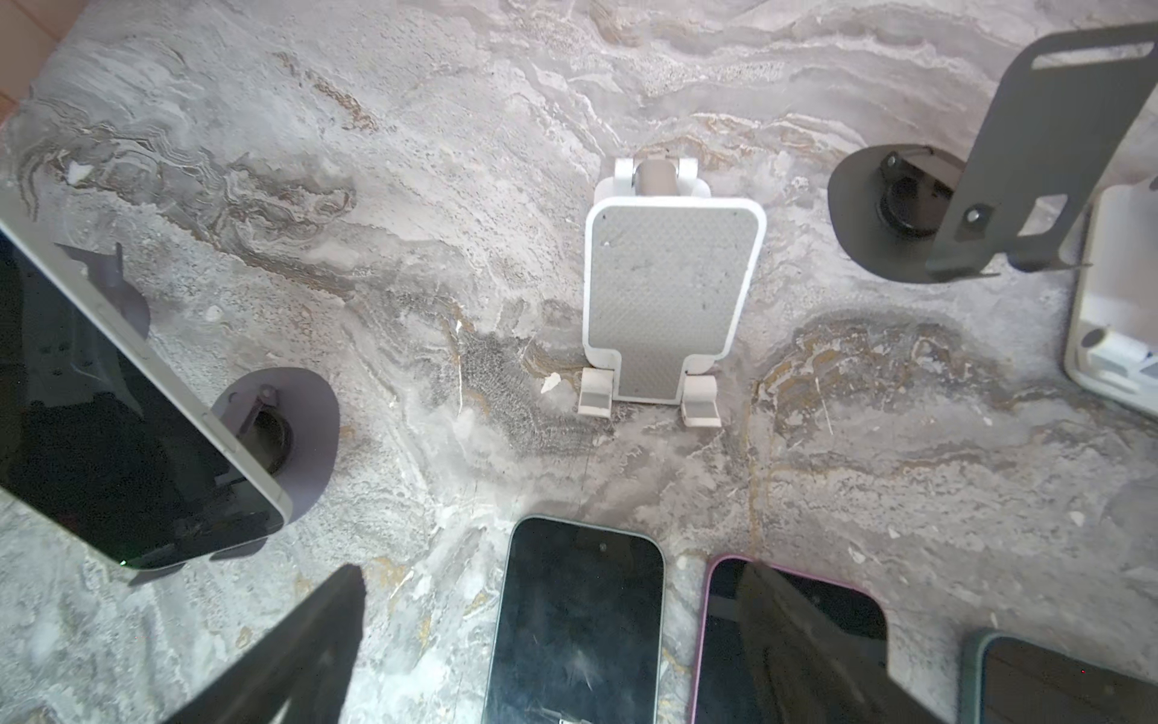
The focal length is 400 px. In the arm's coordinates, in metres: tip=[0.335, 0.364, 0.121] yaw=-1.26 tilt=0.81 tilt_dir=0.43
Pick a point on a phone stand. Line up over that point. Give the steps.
Phone stand: at (926, 212)
Where the gripper would land: (574, 545)
Error right in the picture ~ 0.194 m
Error up in the picture ~ 0.153 m
Picture right, in the arm's axes = (cos(yaw), sin(yaw)) = (cos(-1.26), sin(-1.26)) = (0.306, -0.952)
Picture up, in the arm's axes = (-sin(yaw), cos(yaw)) = (0.952, 0.306)
Move = error right * picture right + error up * picture up = 0.194 * (0.306, -0.952) + 0.153 * (0.952, 0.306) = (0.205, -0.138) m
Goal = tip + move = (0.335, 0.364) + (0.205, -0.138) = (0.540, 0.226) m
Length of the move = sqrt(0.205**2 + (-0.138)**2) = 0.247 m
Lined up before the move (within 0.02 m)? 0.247 >= 0.02, so no
